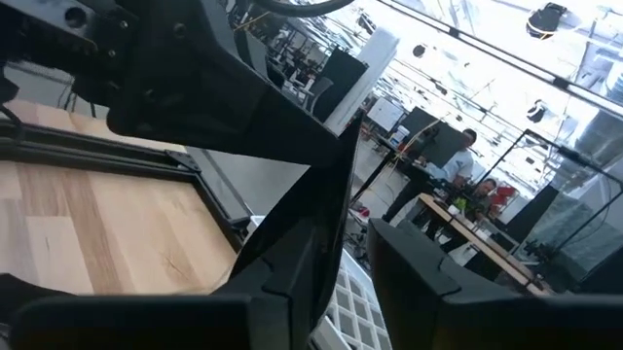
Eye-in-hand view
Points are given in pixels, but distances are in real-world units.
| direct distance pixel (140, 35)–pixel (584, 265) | 3.57 m |
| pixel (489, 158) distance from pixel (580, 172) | 0.83 m |
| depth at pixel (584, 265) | 2.65 m |
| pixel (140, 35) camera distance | 0.11 m |
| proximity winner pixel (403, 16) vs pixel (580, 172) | pixel (580, 172) |
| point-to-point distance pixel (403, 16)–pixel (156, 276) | 4.60 m |
